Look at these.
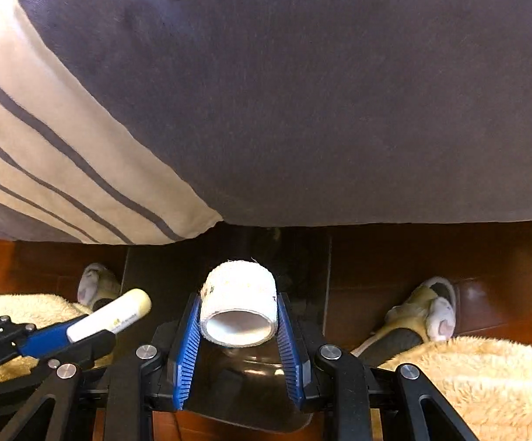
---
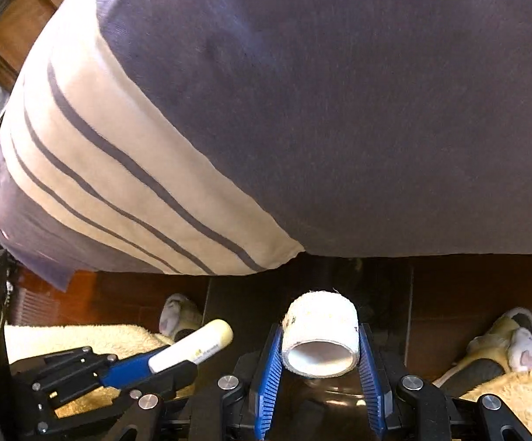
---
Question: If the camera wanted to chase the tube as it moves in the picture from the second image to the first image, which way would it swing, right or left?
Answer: left

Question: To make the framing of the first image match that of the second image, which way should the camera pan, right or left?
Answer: left

